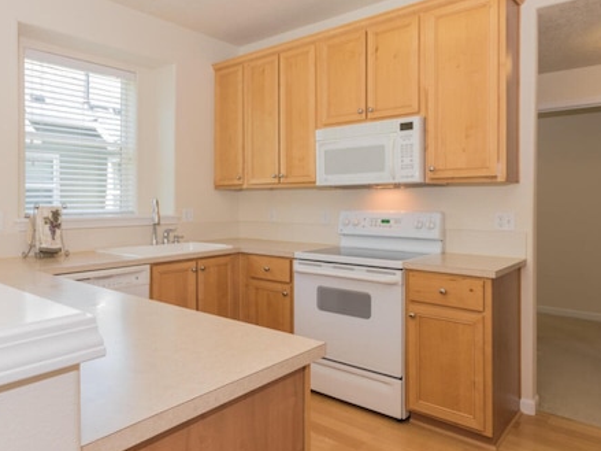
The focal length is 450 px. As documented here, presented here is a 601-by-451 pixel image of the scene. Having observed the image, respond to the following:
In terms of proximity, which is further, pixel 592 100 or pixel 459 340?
pixel 592 100

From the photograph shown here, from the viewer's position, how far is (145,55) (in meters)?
3.15

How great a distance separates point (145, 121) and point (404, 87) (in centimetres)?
198

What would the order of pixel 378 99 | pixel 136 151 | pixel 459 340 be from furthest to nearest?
1. pixel 136 151
2. pixel 378 99
3. pixel 459 340

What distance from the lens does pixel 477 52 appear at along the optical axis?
2429mm

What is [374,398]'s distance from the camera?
2.57m

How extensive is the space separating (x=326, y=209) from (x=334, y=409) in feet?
4.63

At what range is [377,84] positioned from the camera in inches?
110

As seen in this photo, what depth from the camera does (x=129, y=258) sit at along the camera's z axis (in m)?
2.56

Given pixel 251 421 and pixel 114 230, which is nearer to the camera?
pixel 251 421

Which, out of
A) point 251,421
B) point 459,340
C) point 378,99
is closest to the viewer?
point 251,421

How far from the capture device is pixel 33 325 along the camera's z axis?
51cm

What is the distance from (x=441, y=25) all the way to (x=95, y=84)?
7.71ft

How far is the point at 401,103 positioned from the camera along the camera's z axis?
2.69 metres

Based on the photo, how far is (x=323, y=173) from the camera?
3.00 meters

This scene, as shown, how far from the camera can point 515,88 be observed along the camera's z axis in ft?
8.39

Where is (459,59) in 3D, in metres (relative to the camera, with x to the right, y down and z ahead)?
(0.87, -0.91, 2.48)

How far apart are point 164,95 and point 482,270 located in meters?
2.58

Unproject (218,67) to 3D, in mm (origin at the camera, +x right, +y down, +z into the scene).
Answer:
(-682, -1305, 3598)

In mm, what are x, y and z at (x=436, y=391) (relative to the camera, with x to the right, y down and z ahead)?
(686, 840, 2419)

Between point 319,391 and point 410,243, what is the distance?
107 centimetres

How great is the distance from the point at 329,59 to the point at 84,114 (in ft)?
5.75
